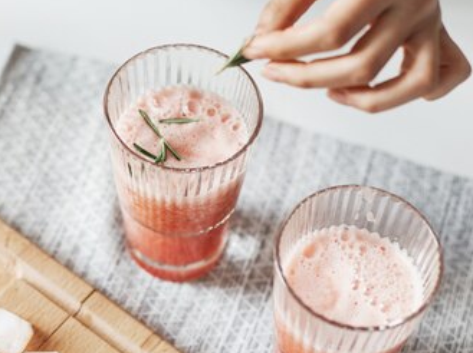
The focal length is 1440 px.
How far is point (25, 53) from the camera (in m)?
0.908
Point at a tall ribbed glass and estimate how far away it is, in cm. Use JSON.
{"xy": [178, 194], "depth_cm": 74.8}
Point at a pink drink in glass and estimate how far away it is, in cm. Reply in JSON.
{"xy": [348, 297], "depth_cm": 71.4}
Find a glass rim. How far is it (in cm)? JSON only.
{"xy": [341, 323], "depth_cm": 68.3}
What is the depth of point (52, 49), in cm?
91.6
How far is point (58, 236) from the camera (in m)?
0.833
